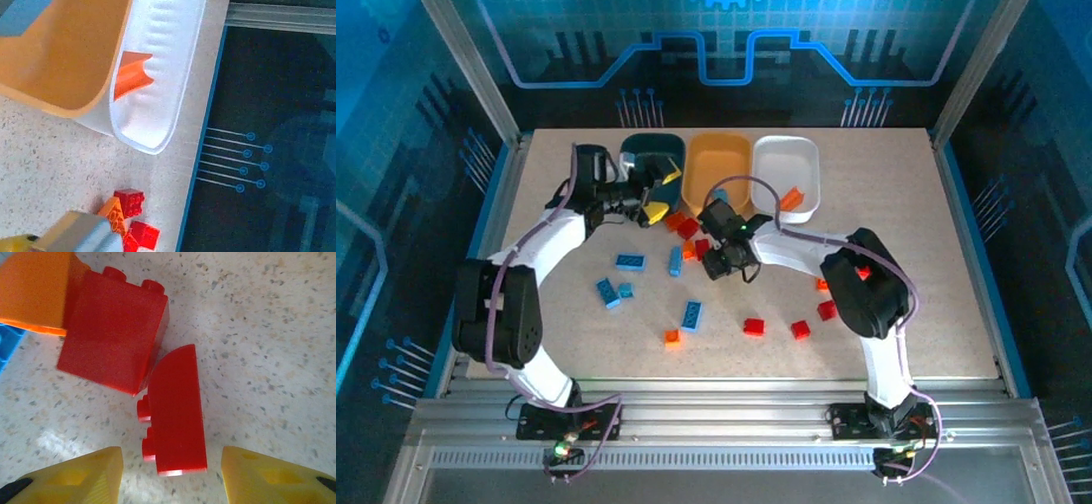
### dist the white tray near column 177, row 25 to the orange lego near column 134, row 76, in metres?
0.097 metres

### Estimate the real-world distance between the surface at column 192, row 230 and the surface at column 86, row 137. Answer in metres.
0.500 metres

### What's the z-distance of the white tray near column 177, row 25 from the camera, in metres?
0.462 metres

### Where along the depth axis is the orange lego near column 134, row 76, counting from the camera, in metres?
0.410 metres

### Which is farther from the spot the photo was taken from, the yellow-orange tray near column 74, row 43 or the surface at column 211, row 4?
the surface at column 211, row 4

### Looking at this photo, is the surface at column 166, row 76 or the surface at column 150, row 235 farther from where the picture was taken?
the surface at column 150, row 235

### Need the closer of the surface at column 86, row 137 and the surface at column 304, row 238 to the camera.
the surface at column 86, row 137

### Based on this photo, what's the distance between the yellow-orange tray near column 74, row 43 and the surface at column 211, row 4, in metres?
0.459 metres

